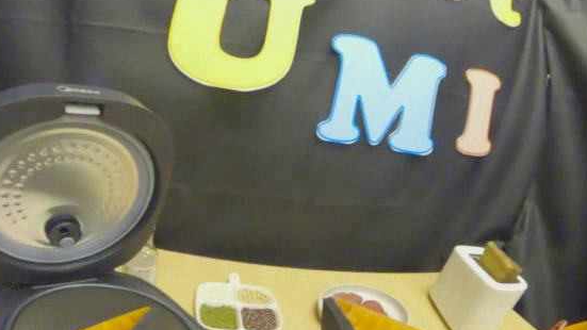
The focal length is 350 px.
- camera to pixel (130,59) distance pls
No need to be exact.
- 26 inches.
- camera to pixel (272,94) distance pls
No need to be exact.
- 31 inches.
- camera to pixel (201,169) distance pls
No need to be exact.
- 31 inches.
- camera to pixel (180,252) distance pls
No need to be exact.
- 32 inches.
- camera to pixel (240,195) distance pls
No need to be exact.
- 32 inches.
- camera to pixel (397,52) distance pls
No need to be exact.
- 34 inches.
